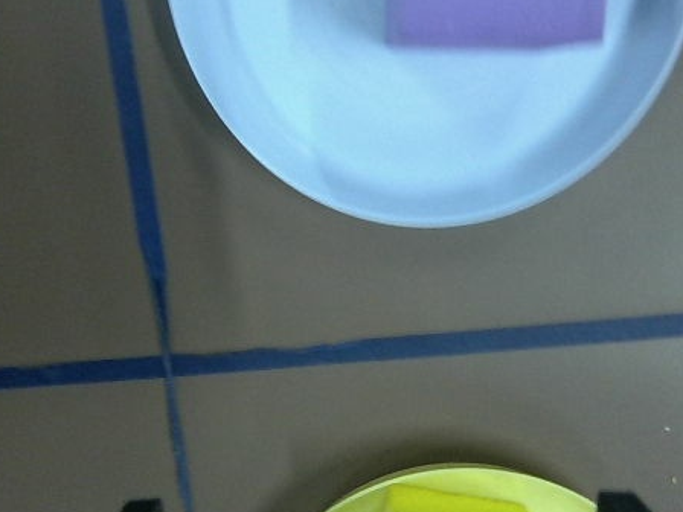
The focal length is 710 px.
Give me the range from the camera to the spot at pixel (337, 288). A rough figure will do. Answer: 0.31m
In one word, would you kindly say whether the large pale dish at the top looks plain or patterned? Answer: Plain
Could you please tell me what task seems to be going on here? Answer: Placing blocks on plates
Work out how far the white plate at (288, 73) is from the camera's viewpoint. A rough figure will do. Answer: 0.28m
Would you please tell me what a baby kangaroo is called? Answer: A baby kangaroo is called a joey.
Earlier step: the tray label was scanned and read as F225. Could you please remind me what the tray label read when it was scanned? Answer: The tray label read F225.
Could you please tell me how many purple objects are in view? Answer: There is one purple object in view.
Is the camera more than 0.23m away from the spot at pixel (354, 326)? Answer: yes
